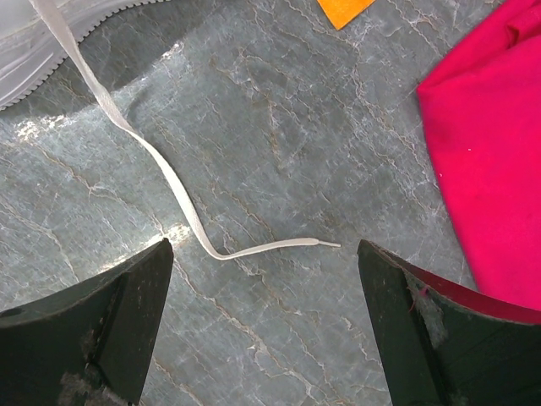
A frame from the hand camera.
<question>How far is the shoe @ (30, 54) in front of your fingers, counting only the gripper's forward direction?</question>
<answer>Looks like 9.2 cm.</answer>
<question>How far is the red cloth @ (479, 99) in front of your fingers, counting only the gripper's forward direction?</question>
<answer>Looks like 11.7 cm.</answer>
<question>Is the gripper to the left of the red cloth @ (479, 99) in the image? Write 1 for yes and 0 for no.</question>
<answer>1</answer>
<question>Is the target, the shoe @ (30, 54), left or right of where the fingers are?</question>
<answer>The answer is left.</answer>
